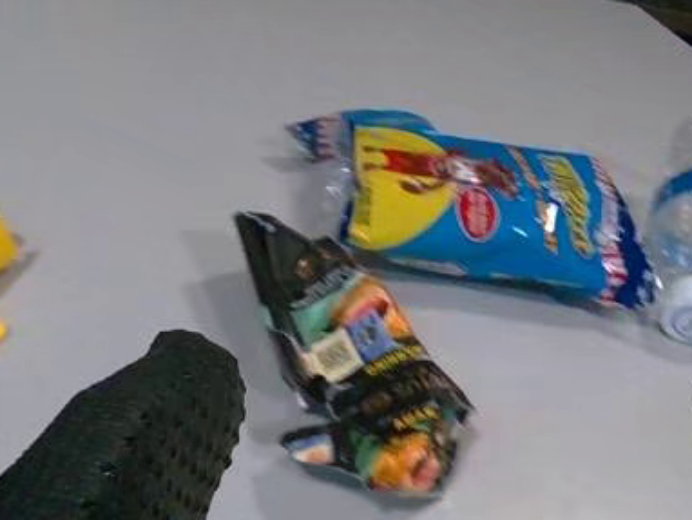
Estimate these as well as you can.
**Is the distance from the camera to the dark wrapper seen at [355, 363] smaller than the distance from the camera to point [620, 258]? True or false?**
true

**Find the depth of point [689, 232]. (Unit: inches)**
13.7 inches

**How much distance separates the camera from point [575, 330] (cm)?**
31.6 centimeters

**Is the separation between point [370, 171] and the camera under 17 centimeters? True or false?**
false

